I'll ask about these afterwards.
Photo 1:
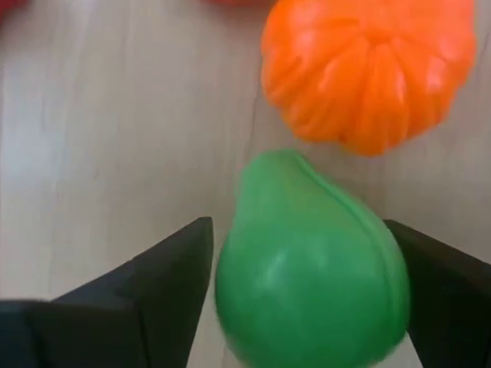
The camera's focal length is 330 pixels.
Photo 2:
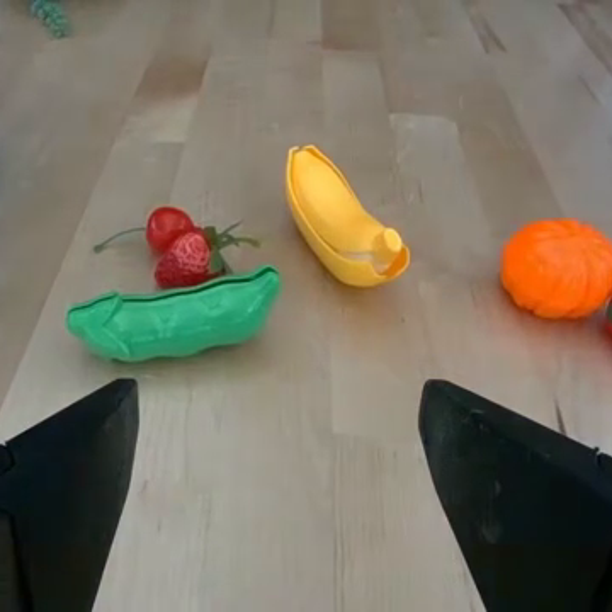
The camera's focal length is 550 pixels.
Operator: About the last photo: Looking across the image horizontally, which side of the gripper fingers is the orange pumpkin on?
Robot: Right.
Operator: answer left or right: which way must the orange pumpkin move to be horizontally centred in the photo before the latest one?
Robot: Left.
